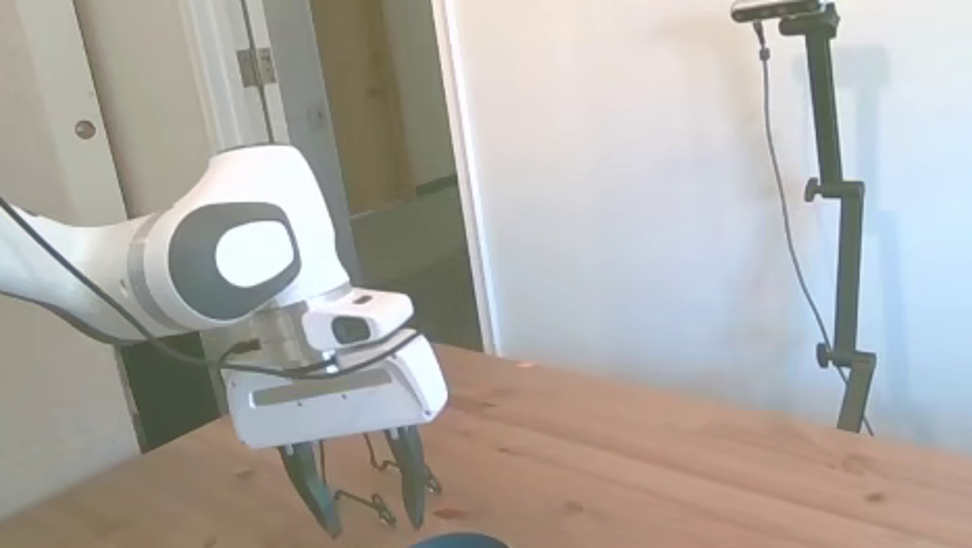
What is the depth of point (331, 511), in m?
0.742
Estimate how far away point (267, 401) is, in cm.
71.7
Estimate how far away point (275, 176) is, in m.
0.652
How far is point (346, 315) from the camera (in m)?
0.658
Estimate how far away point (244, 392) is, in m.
0.721
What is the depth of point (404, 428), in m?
0.690
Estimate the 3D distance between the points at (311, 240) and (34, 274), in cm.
19.7
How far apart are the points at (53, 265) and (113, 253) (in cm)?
4.5
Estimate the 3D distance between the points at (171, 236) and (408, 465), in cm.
27.5
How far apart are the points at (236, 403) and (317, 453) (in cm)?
8.5
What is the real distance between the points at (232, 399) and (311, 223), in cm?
18.5
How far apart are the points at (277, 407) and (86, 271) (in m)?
0.193
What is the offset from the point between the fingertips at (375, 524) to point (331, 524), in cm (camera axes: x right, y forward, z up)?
-4.0, 0.5, -0.2
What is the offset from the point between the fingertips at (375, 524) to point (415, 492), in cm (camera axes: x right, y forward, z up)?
3.8, -2.4, 3.5
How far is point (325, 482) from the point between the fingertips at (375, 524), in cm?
5.9
